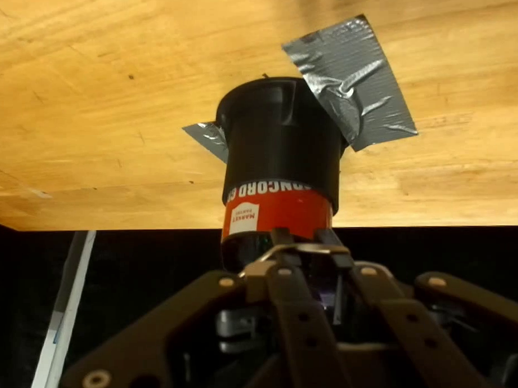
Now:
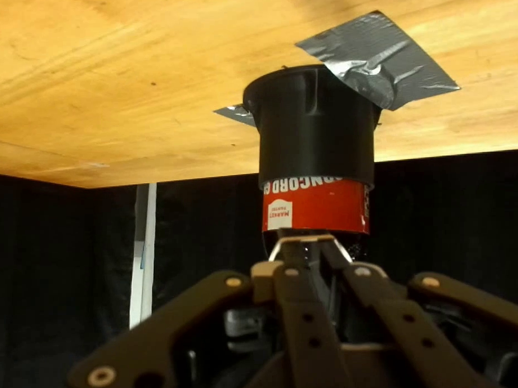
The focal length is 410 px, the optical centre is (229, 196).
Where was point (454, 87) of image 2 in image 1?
[413, 131]
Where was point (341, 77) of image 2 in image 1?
[317, 94]
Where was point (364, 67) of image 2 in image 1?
[338, 88]
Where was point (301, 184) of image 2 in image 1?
[270, 188]
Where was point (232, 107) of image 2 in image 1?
[202, 124]
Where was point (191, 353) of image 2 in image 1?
on the gripper
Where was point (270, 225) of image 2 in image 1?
[232, 230]
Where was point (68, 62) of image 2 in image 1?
[49, 28]
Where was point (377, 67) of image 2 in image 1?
[350, 90]
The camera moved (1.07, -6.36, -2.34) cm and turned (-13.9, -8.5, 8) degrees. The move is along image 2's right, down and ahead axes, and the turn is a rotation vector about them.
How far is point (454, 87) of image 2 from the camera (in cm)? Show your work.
Match in image 1: (413, 131)
Lens distortion: small
Corrected for the turn = (413, 131) rotated by (13.9, 8.5, -8) degrees = (491, -23)
Disparity in y = -23 - 87 = -110 px
Pixels from centre = -23 - 196 = -219 px
Depth = (focal length * move down - pixels from centre * move ahead) / disparity = (410 * (-6.36) - (-219) * (-2.34)) / (-110) = (-2607.6 - 512.46) / (-110) = -3120.06 / (-110) = 28.4 cm
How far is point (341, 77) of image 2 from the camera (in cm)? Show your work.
Match in image 1: (317, 94)
Lens distortion: small
Corrected for the turn = (317, 94) rotated by (13.9, 8.5, -8) degrees = (371, -47)
Disparity in y = -47 - 77 = -124 px
Pixels from centre = -47 - 196 = -243 px
Depth = (focal length * move down - pixels from centre * move ahead) / disparity = (410 * (-6.36) - (-243) * (-2.34)) / (-124) = (-2607.6 - 568.62) / (-124) = -3176.22 / (-124) = 25.6 cm
